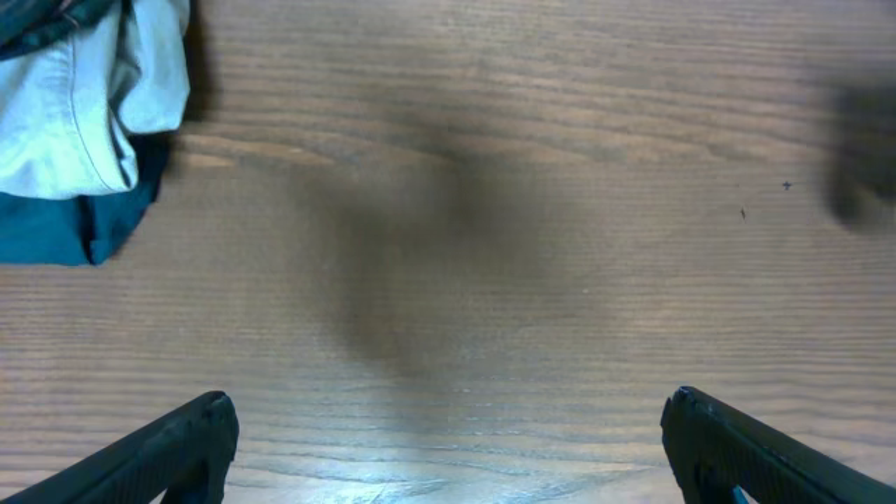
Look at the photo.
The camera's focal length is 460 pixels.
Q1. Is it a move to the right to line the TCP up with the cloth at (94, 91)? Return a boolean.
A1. false

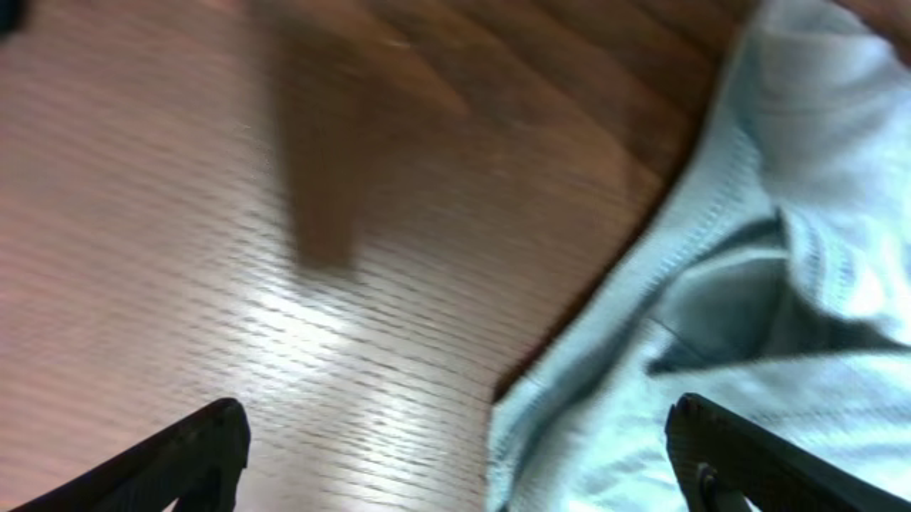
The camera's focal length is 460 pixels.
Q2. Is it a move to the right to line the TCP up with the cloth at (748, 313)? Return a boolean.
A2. true

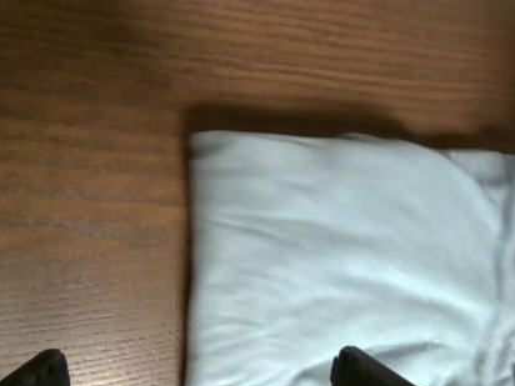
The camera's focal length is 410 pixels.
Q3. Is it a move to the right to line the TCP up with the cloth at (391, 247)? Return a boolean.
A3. true

